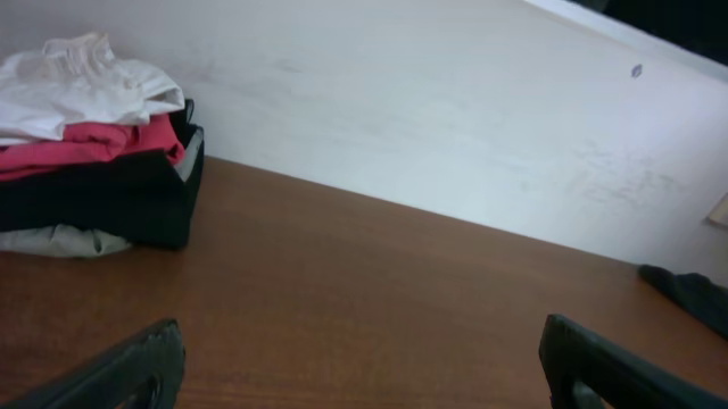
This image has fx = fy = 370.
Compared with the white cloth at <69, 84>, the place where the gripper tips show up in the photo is lower.
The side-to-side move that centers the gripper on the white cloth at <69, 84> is 29.9 centimetres left.
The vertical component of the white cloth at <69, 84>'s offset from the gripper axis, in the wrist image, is 2.0 centimetres up.
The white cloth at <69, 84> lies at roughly 36.8 centimetres from the camera.
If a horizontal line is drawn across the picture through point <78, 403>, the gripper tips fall above it.
